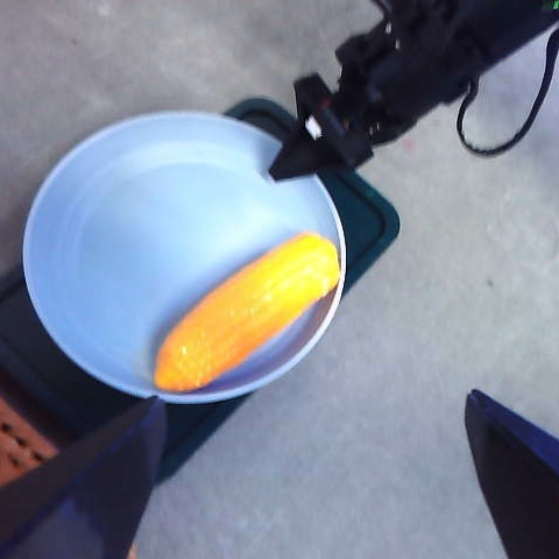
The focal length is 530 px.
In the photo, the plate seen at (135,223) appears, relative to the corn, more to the left.
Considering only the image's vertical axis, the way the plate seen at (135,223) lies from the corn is up.
